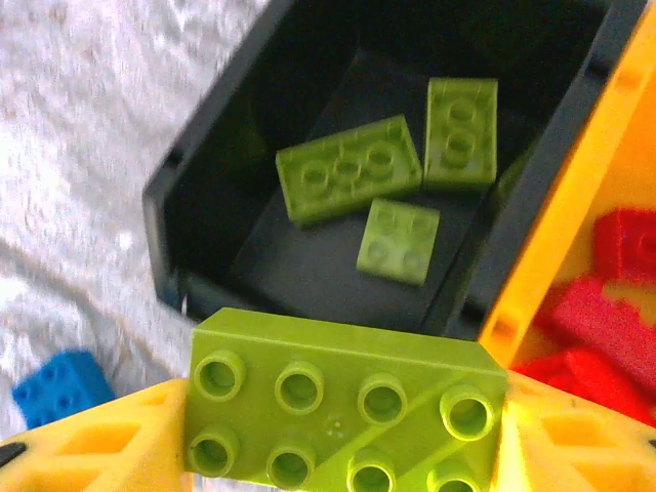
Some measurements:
distance to the orange-yellow plastic bin @ 554,237 minus distance to the lime green plastic two-by-four brick @ 342,405 ... 4.3 cm
spatial distance the orange-yellow plastic bin @ 554,237 to point 67,332 ... 23.8 cm
more distant: the blue brick @ 60,386 or the black rectangular plastic bin @ 205,196 ... the blue brick
point 98,314 rearward offset from point 416,467 ... 14.1 cm
point 451,446 depth (from camera) ... 7.4 cm
camera-to-point 294,470 distance ... 7.9 cm
camera-to-point 317,231 distance ... 20.8 cm
